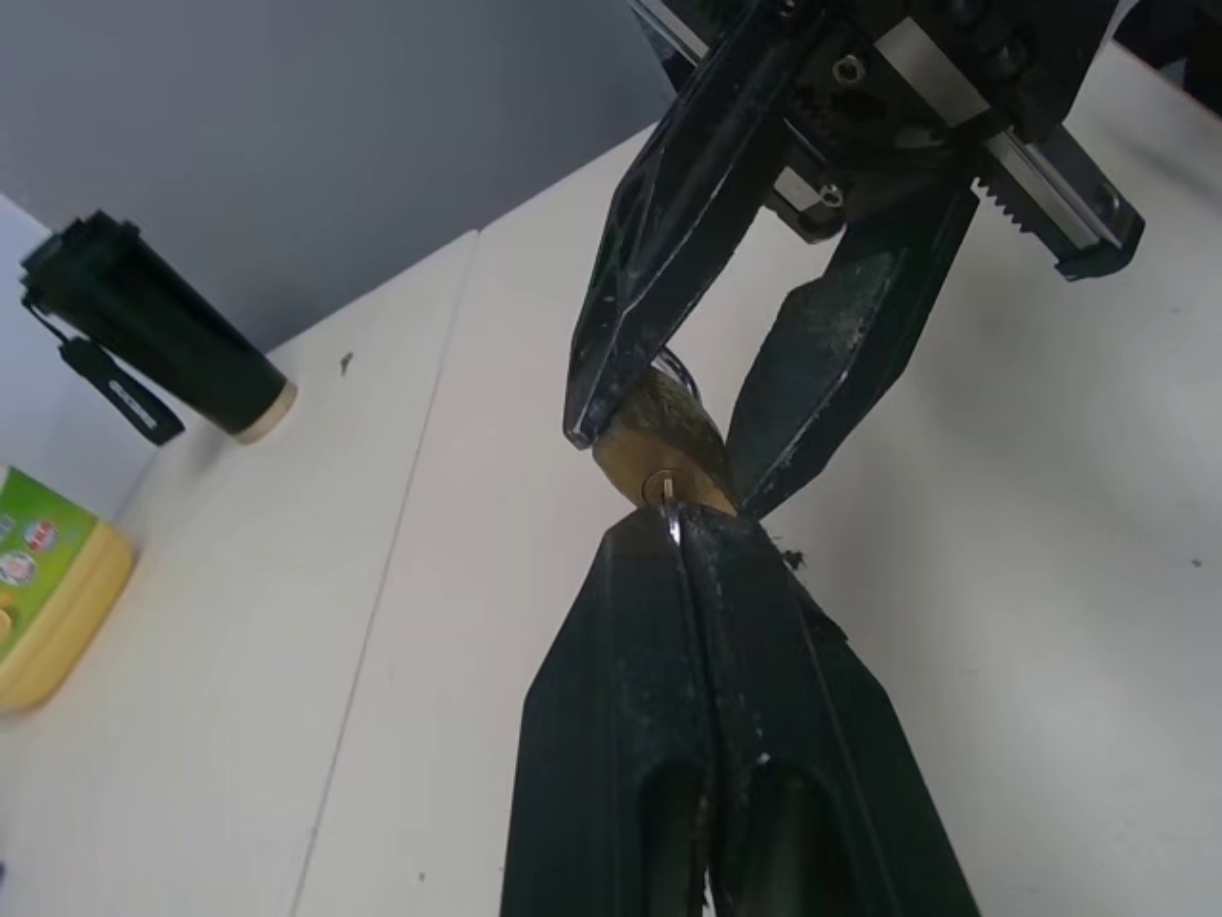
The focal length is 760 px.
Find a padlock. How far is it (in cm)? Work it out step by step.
Position in the image: (657, 449)
Edges: (607, 477), (713, 424)
Span in pixels = sqrt((713 - 607)^2 + (477 - 424)^2) = 119 px
Real span ≈ 1.8 cm
Distance from the camera = focal length * real span / span in pixels = 760 * 1.8 / 119 = 11.5 cm
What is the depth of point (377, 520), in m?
0.411
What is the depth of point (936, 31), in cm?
10.7
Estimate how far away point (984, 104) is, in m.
0.112
